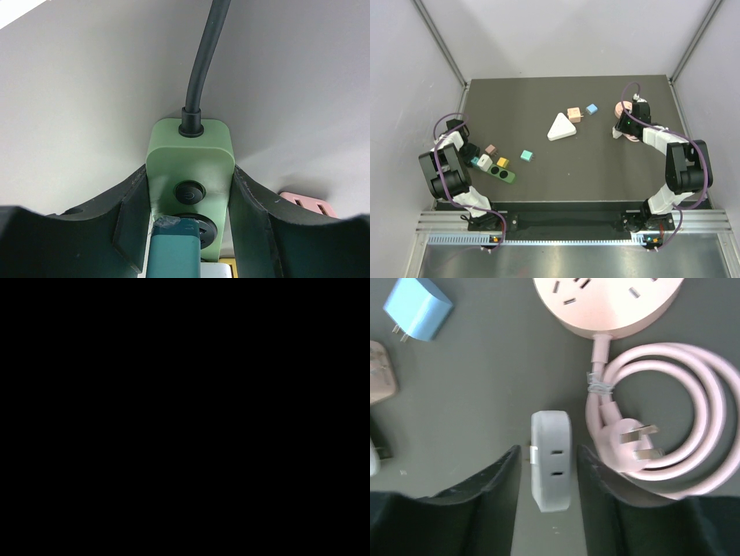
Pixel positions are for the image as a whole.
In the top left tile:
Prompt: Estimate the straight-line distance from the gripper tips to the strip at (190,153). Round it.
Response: approximately 4 cm

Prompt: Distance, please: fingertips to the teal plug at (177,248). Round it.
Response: approximately 5 cm

